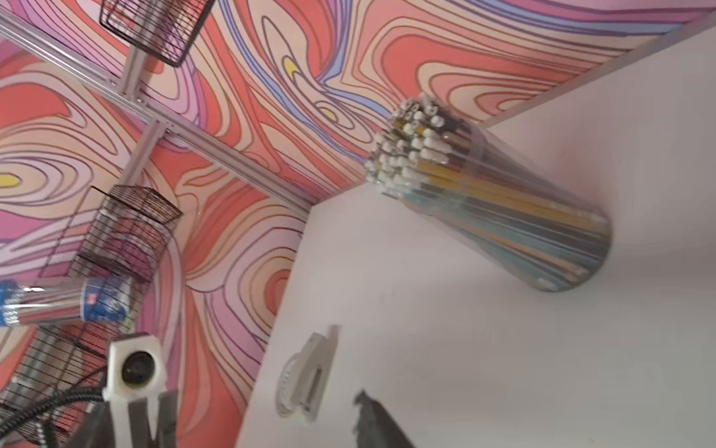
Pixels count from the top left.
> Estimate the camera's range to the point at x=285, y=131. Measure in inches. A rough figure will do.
approximately 31 in
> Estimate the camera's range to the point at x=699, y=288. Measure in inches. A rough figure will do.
approximately 15 in
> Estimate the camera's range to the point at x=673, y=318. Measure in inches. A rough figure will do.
approximately 15 in
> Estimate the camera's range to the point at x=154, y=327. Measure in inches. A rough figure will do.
approximately 30 in
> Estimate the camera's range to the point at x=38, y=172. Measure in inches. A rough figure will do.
approximately 26 in
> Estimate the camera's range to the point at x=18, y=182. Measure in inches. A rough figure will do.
approximately 25 in
